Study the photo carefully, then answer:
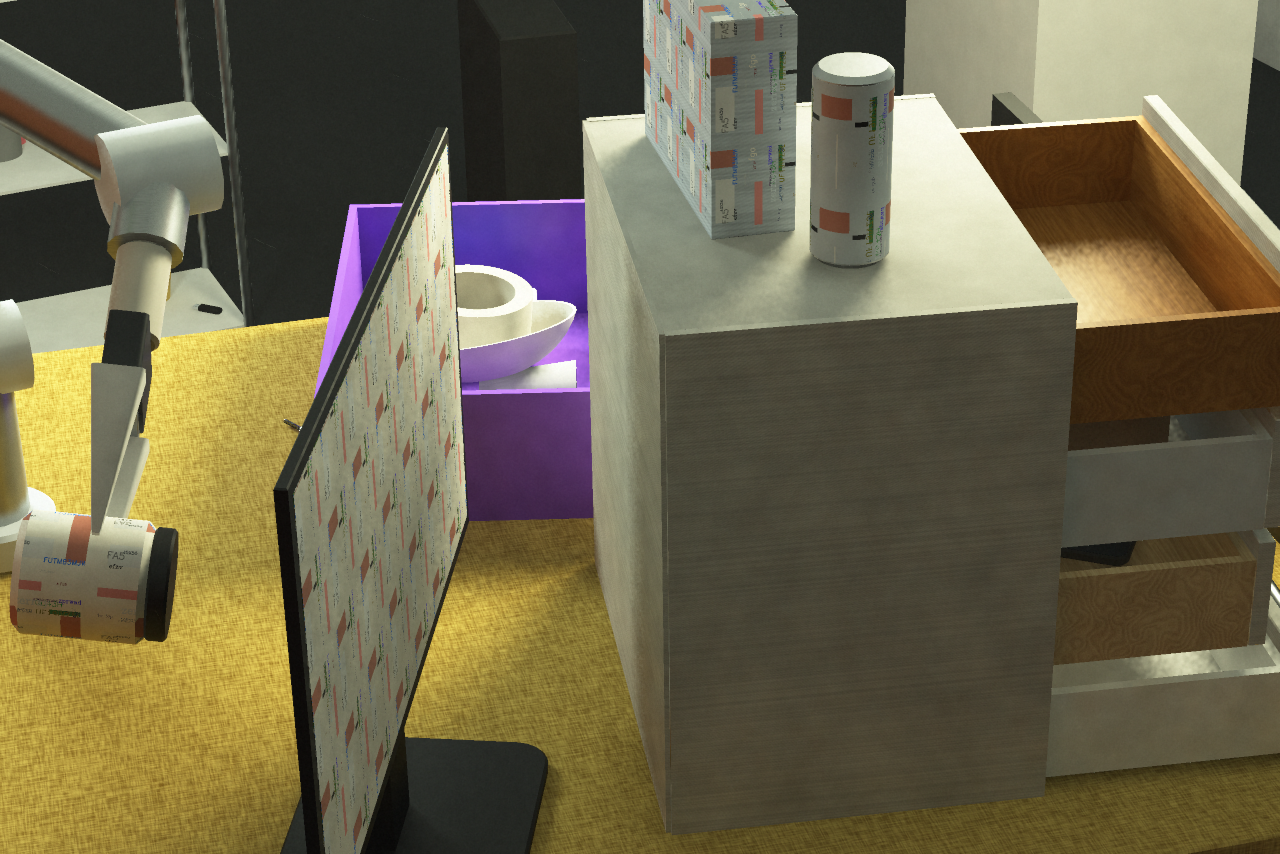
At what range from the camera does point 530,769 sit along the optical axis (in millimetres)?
1908

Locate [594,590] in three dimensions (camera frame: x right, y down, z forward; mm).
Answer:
(-37, 131, 2141)

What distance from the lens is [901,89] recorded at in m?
5.393

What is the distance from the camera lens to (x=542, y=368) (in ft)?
7.658

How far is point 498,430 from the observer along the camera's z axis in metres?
2.202

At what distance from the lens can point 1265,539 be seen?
182.9 centimetres

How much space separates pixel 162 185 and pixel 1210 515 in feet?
2.621

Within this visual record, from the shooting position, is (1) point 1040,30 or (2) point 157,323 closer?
(2) point 157,323

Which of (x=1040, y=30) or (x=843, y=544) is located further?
(x=1040, y=30)

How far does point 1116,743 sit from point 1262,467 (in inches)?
9.14

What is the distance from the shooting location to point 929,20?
446.1 centimetres

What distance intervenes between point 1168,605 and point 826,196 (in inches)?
15.02

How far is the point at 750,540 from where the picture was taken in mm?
1751

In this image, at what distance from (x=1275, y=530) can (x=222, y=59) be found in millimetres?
2457

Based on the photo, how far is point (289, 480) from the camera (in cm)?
143.2

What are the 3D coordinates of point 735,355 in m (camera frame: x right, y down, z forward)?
(0.060, -0.045, 1.685)

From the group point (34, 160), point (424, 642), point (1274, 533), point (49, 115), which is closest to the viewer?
point (424, 642)
